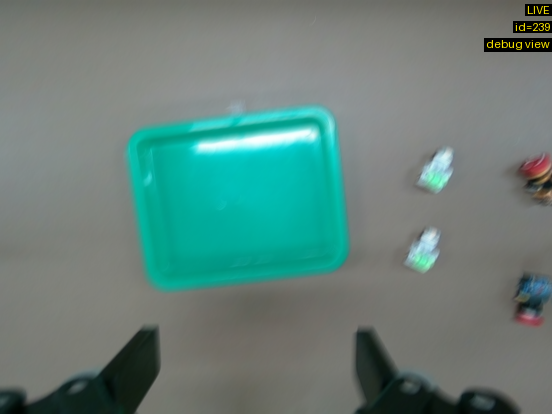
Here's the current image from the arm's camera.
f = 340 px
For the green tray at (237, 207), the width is 33.0 cm.
